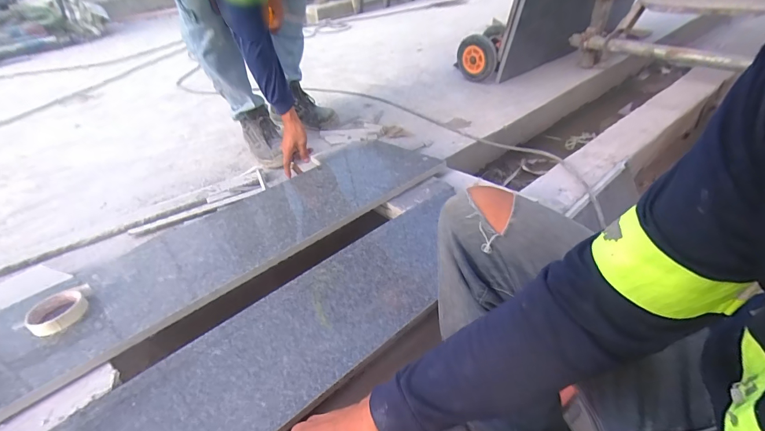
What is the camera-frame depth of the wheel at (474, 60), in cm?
154.8
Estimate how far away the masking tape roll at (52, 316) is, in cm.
64.7
